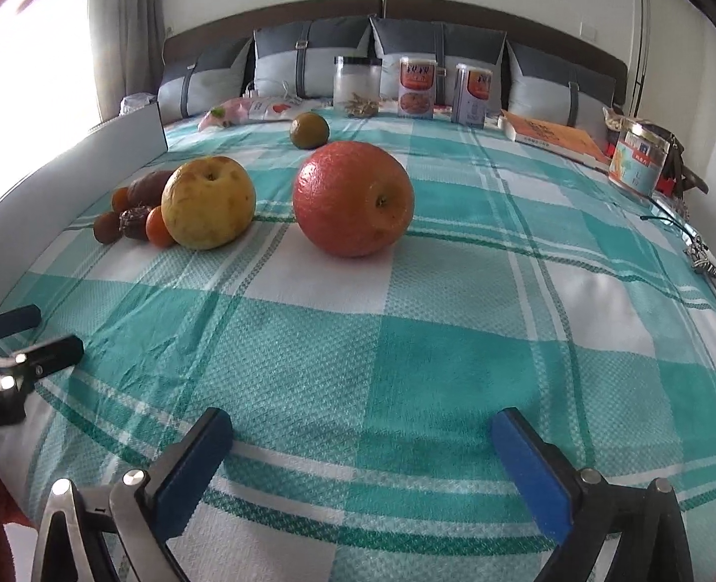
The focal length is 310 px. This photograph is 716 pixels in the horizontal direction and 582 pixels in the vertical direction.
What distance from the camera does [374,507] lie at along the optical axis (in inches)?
3.28

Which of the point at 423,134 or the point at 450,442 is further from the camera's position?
the point at 423,134

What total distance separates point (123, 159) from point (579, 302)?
0.574 m

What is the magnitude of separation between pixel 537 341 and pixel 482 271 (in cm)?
5.6

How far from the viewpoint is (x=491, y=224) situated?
0.704 ft

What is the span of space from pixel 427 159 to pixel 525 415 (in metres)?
0.289

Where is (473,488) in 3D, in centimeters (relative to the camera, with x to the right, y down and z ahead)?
(4.1, 6.9, 8.6)

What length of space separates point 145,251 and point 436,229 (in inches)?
8.65

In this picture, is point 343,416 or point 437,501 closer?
point 437,501

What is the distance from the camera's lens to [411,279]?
6.55 inches

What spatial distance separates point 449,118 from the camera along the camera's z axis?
515mm

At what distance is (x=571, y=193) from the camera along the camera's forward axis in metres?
0.284

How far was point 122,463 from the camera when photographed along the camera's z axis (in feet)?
0.279

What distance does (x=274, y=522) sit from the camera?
0.079m

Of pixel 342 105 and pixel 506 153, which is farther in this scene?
pixel 342 105

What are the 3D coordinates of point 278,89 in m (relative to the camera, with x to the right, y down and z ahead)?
(-0.348, -0.906, 1.119)

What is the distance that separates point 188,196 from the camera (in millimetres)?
156

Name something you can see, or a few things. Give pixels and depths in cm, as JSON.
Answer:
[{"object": "red apple", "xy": [354, 199], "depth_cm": 14.5}]
